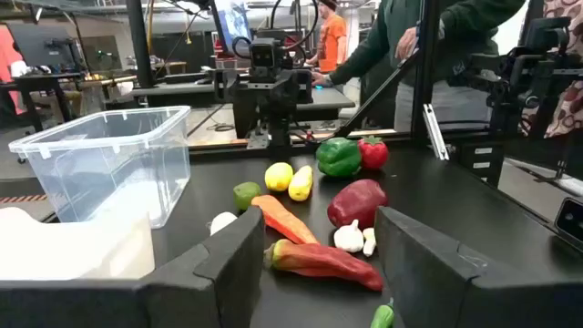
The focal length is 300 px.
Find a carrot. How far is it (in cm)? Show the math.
Pixel: (282, 220)
Edges: (277, 230), (292, 213)
Size in pixels = sqrt((292 - 277)^2 + (230 - 213)^2) = 23 px
Physical size ≈ 3.0 cm
Distance from the camera = focal length * physical size / size in pixels = 300 * 3.0 / 23 = 39.1 cm
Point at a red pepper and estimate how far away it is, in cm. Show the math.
Pixel: (312, 260)
Edges: (322, 276), (328, 247)
Size in pixels = sqrt((328 - 322)^2 + (276 - 247)^2) = 30 px
Physical size ≈ 3.2 cm
Distance from the camera = focal length * physical size / size in pixels = 300 * 3.2 / 30 = 32.0 cm
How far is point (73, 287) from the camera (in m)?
0.035
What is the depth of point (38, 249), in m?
0.349
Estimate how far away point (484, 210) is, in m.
0.450
